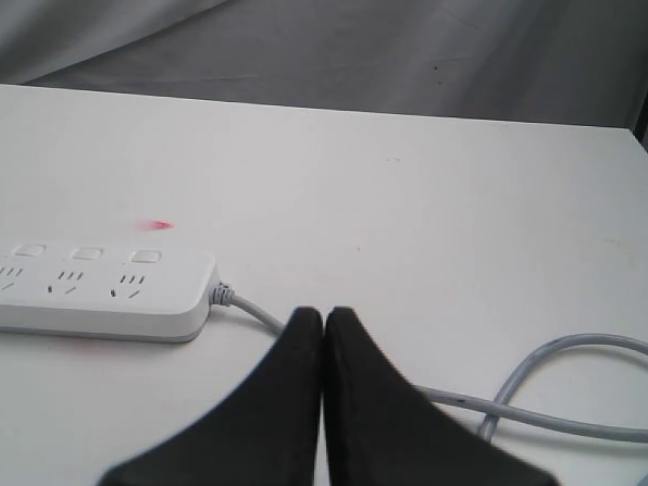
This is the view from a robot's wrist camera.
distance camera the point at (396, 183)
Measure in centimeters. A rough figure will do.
54
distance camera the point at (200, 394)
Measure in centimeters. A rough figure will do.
33
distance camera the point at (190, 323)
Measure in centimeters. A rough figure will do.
35
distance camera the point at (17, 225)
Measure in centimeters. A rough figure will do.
46
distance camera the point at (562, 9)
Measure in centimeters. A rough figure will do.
108
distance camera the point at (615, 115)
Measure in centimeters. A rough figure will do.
117
